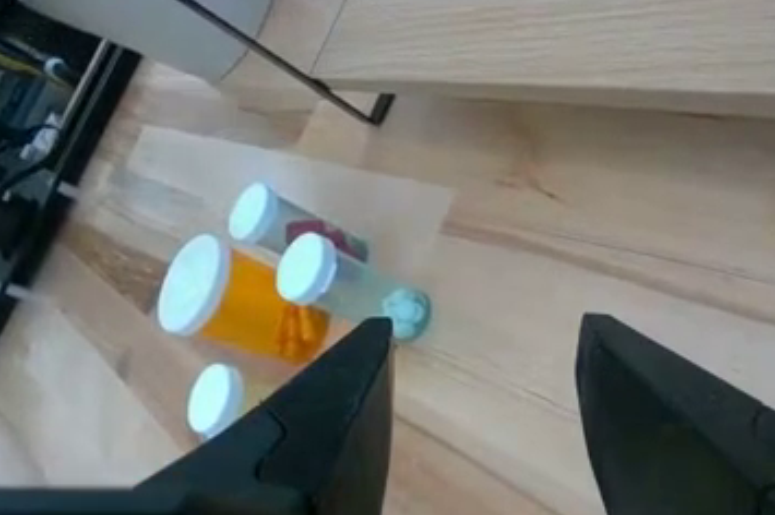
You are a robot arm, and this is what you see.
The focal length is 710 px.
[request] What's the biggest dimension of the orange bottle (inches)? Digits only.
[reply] 2.9
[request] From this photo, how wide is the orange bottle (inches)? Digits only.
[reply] 1.5
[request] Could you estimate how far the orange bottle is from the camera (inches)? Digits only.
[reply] 11.5
